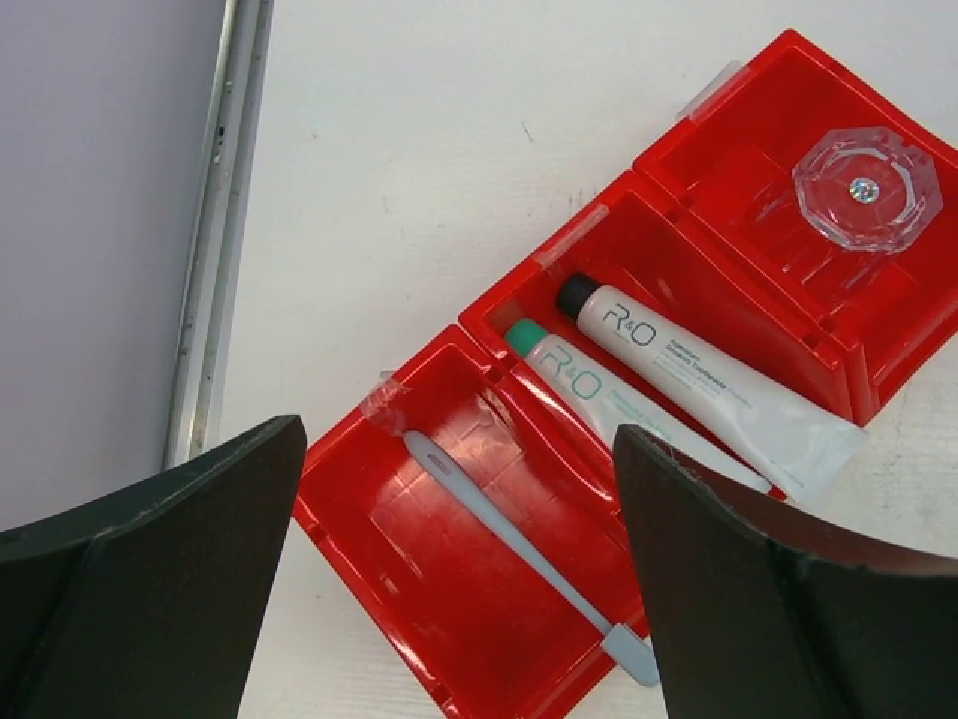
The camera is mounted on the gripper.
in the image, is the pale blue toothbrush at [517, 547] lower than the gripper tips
Yes.
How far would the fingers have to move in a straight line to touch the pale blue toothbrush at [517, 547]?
179 mm.
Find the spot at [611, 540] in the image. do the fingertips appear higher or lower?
Higher.
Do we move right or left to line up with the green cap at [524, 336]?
Right.
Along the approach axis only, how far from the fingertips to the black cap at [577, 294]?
162 mm.
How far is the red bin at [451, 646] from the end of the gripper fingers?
192 mm.
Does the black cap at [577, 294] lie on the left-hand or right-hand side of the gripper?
Right.
